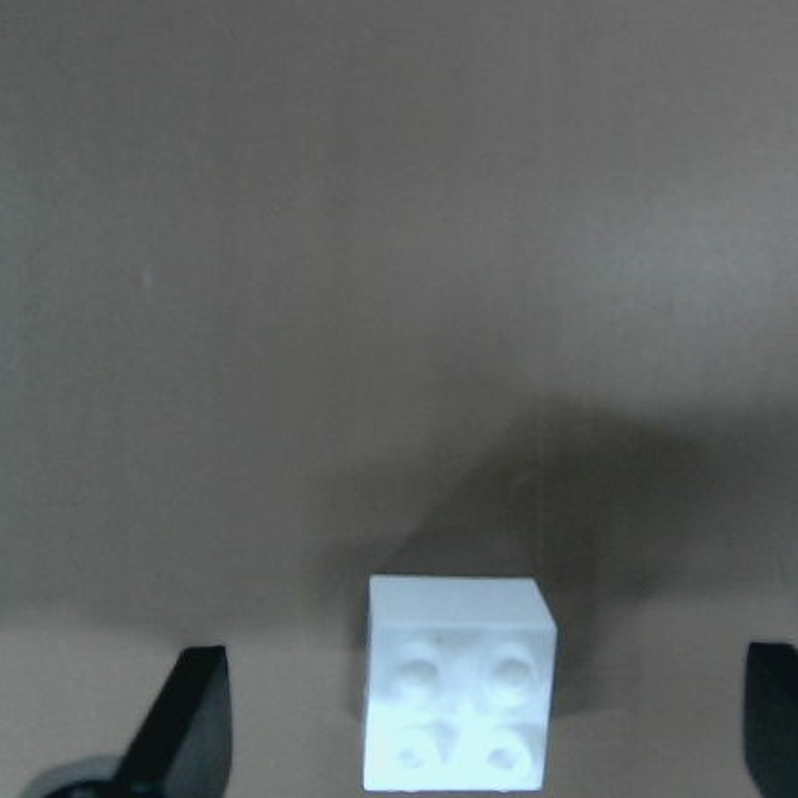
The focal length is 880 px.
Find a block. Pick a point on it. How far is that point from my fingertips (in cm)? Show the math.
Where the fingertips would meet: pixel (491, 661), depth ≈ 16.0 cm
Block: pixel (459, 645), depth ≈ 14.7 cm
Forward = object depth − fingertip depth = 14.7 − 16.0 = -1.3 cm
Right of the fingertips ≈ -0.6 cm
Down from the fingertips ≈ -0.8 cm
Straight-line distance = √(forward² + right² + down²) = √((-1.3)² + (-0.6)² + (-0.8)²) = 1.6 cm
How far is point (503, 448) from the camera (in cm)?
16.2
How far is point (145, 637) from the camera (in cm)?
16.1
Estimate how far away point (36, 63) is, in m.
0.142
